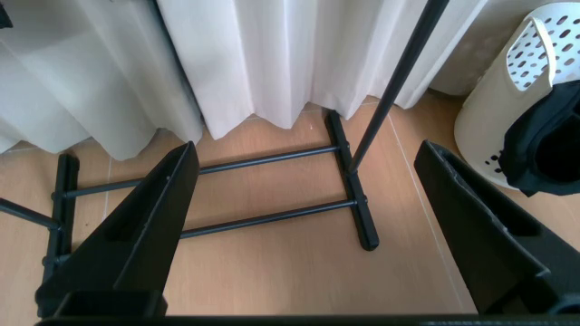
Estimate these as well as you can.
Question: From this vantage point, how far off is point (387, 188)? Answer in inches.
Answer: Roughly 32.0 in

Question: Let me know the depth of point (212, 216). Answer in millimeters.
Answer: Roughly 766 mm

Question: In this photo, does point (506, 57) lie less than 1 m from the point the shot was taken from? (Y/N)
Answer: Y

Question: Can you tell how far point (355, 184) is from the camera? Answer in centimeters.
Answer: Roughly 78.5 cm

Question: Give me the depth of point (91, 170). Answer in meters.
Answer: Roughly 0.819 m

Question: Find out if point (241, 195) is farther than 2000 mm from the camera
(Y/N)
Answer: N

